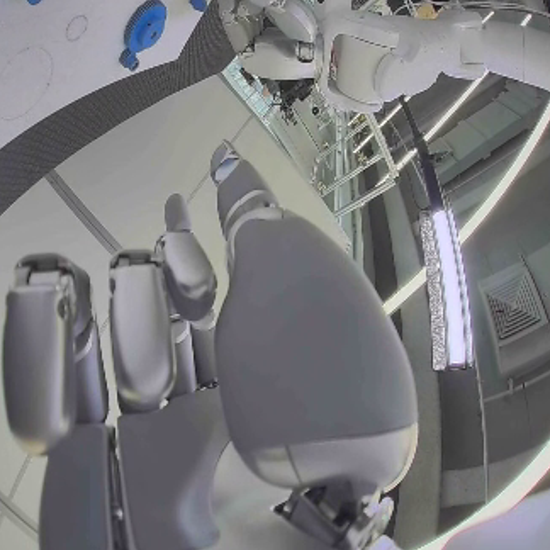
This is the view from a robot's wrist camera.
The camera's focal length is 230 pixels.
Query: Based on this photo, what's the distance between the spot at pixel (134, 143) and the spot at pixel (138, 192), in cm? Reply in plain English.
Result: The spot at pixel (134, 143) and the spot at pixel (138, 192) sit about 18.7 cm from each other.
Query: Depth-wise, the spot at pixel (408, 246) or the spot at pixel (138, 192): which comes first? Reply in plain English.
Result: Out of the spot at pixel (408, 246) and the spot at pixel (138, 192), closest to the camera is the spot at pixel (138, 192).
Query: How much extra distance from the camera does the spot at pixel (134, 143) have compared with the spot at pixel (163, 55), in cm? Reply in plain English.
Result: The distance from the camera to the spot at pixel (134, 143) minus the distance to the spot at pixel (163, 55) comes out to 52.2 cm.
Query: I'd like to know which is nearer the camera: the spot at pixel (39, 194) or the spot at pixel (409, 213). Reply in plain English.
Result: Comparing how far the spot at pixel (39, 194) and the spot at pixel (409, 213) are from the camera, the nearer is the spot at pixel (39, 194).
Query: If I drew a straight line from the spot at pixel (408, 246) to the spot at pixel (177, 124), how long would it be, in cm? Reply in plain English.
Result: A straight line from the spot at pixel (408, 246) to the spot at pixel (177, 124) would be 284.0 cm long.
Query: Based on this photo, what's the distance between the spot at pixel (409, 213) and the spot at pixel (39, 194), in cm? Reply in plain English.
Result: The straight-line distance between the spot at pixel (409, 213) and the spot at pixel (39, 194) is 358.0 cm.
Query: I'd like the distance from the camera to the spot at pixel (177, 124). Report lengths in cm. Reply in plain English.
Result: The spot at pixel (177, 124) appears at a camera distance of 96.1 cm.
